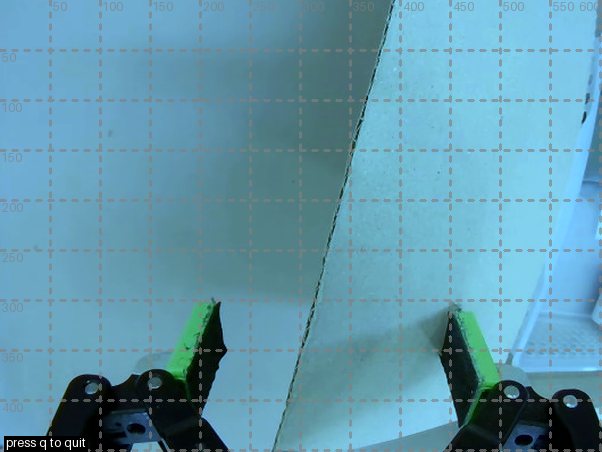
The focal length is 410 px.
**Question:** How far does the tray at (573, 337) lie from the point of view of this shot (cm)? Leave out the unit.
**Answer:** 29.1

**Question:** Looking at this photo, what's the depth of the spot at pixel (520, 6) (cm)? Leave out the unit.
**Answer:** 12.0

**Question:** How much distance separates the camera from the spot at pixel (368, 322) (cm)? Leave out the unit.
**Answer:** 13.2

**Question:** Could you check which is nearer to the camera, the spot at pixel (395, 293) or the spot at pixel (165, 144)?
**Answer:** spot at pixel (395, 293)

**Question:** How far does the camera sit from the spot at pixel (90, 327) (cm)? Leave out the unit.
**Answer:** 26.8

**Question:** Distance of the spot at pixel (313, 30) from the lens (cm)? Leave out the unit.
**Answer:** 24.0

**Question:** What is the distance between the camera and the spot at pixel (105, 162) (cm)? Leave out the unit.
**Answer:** 24.4

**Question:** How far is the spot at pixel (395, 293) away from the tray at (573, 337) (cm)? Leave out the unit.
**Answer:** 26.8

